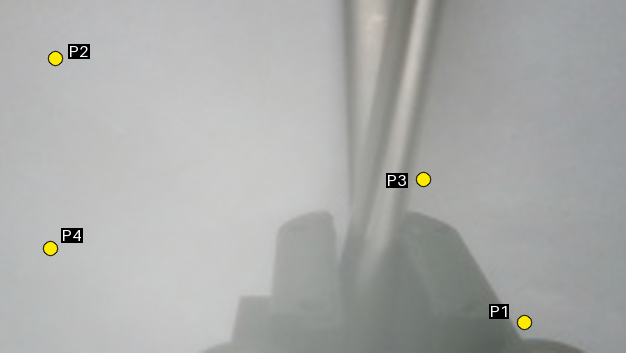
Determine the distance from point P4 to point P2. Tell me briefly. Straight line: 0.037 meters.
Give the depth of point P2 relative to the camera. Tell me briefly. Depth: 0.123 meters.
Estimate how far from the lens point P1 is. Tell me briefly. About 0.108 meters from the camera.
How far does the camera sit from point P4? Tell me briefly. About 0.122 meters.
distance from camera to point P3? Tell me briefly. Looks like 0.104 meters.
